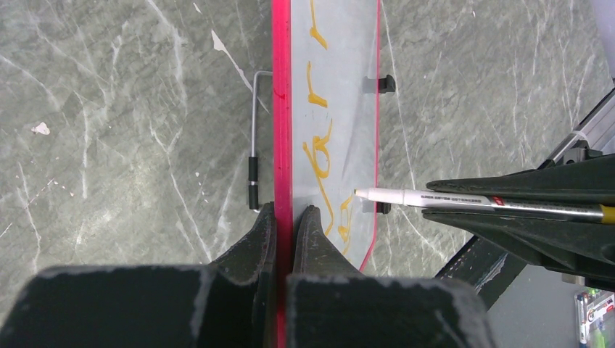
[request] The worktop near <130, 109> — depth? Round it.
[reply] 30 centimeters
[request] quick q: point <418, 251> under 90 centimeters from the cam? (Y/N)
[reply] Y
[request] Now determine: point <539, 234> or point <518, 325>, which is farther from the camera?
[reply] Point <518, 325>
